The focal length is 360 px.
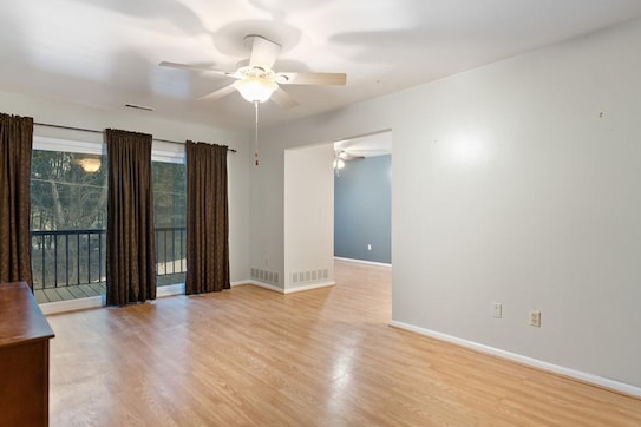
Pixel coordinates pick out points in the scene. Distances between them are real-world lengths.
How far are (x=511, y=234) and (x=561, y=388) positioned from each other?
1.14m

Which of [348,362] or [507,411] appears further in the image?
[348,362]

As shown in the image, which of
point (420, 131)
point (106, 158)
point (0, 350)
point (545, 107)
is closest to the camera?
point (0, 350)

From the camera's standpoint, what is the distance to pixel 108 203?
4.35m

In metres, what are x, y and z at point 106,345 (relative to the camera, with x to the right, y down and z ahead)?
(-1.93, 1.18, 3.19)

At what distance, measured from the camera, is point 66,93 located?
149 inches

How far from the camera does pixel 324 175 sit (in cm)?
587

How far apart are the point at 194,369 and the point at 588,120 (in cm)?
341

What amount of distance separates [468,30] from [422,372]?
248cm

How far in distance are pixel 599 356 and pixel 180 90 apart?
4.24m

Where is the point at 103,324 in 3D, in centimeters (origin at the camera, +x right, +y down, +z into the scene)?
(-229, 117, 373)

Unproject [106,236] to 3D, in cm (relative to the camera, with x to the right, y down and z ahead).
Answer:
(-263, 28, 435)

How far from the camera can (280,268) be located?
5.38 metres

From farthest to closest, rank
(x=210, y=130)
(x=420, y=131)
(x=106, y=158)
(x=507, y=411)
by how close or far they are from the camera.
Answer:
(x=210, y=130), (x=106, y=158), (x=420, y=131), (x=507, y=411)

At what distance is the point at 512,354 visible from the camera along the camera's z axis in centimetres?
301

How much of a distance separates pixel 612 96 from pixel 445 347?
231 cm

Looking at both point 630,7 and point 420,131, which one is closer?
point 630,7

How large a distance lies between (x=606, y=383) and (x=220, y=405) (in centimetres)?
260

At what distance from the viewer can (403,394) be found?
2.42 metres

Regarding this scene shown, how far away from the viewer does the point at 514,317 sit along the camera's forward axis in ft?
9.92

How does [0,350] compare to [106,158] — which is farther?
[106,158]

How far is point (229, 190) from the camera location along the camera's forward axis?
5739 mm

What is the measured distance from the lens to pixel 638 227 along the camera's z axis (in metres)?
2.46
